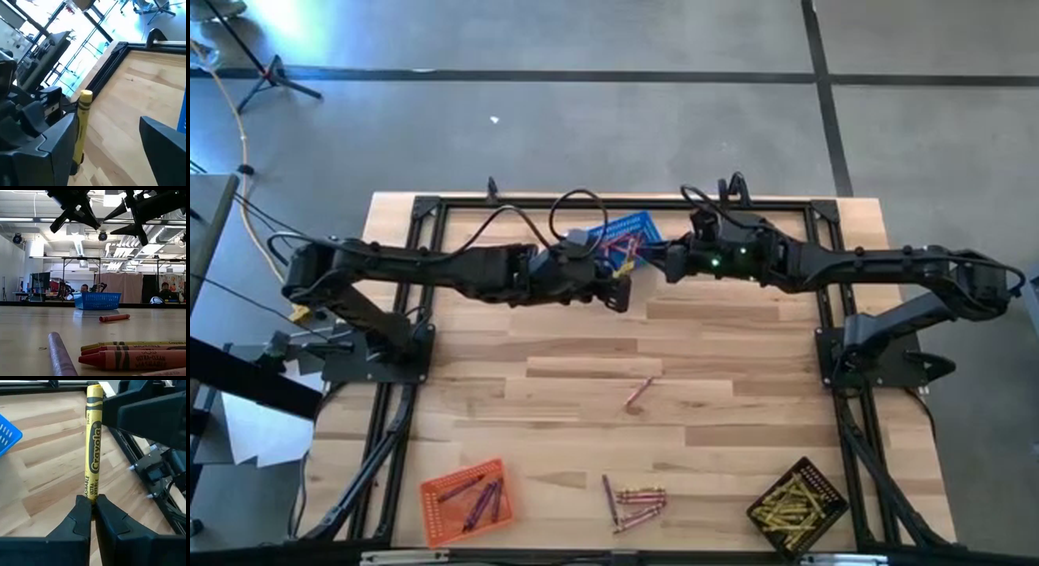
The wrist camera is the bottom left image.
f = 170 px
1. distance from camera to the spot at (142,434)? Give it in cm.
10.3
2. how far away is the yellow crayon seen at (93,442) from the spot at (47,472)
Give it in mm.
290
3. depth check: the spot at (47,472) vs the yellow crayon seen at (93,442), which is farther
spot at (47,472)
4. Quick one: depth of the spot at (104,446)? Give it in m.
0.521
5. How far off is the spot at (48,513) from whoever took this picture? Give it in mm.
327
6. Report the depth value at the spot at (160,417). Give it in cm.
10.1
